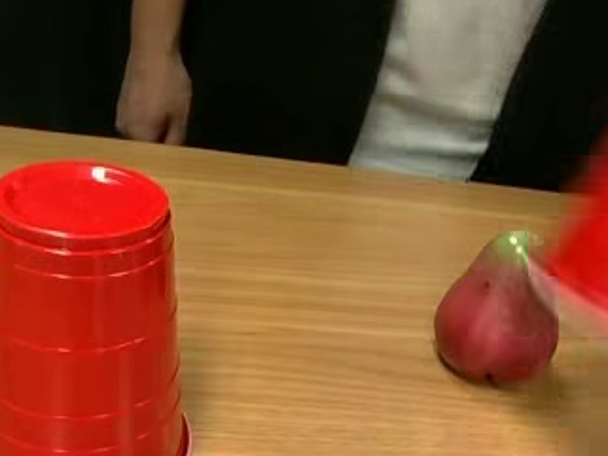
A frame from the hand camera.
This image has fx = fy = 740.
In this image, the depth of the spot at (154, 70) is roughly 67 cm.
In this image, the depth of the spot at (525, 59) is roughly 66 cm.
In this image, the depth of the spot at (74, 122) is roughly 71 cm.
In this image, the depth of the spot at (557, 180) is roughly 72 cm.
In this image, the depth of the spot at (48, 301) is roughly 24 cm.
